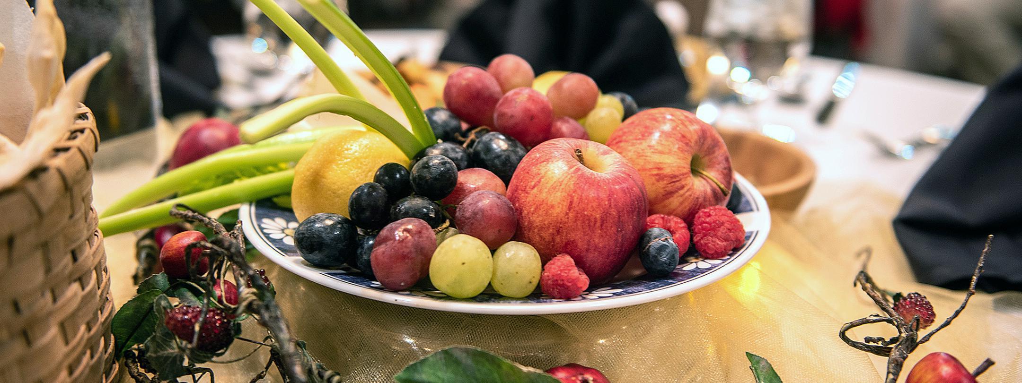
Q1. What's the distance to the yellow lemon near (339, 169) from the camera position? Write numbers in words.
A1. forty-three centimetres

Q2. Which is the far one, the red apple near (579, 204) or the red raspberry near (208, 330)?
A2. the red apple

Q3. Is the blue and white patterned plate near (424, 296) nearer the camera than the spot at (467, 107), or is it the reverse?
A3. the blue and white patterned plate near (424, 296)

